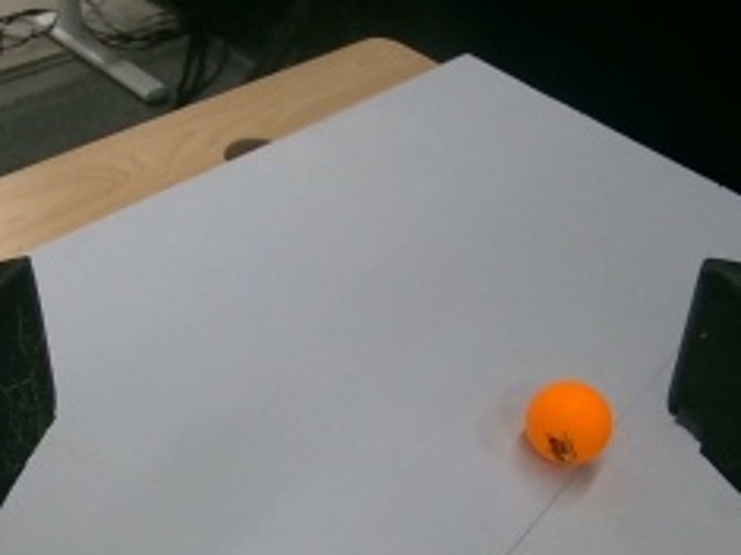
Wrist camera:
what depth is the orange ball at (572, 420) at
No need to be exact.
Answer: 0.32 m.
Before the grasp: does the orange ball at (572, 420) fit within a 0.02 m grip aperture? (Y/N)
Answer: N.
